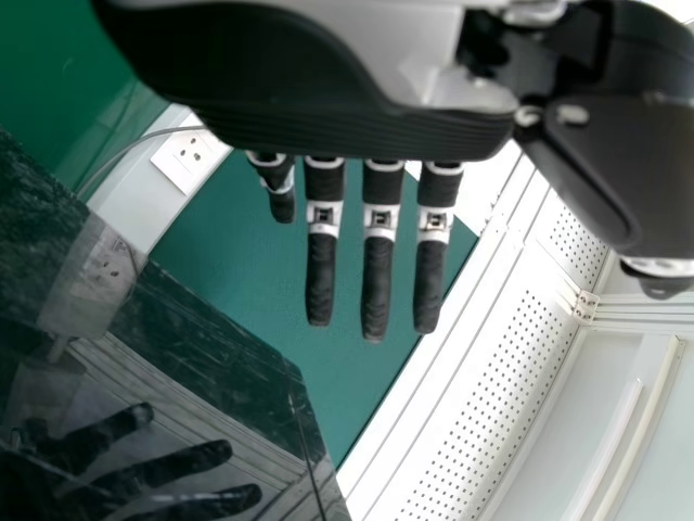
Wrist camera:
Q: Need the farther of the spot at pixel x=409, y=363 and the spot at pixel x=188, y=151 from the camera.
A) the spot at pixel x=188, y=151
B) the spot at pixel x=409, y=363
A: B
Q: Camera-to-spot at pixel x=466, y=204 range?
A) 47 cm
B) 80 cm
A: B
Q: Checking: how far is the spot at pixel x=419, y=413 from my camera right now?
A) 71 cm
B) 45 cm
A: A
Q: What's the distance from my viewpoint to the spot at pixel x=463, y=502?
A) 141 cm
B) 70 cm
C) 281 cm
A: B
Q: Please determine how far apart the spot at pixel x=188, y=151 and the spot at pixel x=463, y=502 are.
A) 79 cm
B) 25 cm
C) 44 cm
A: A
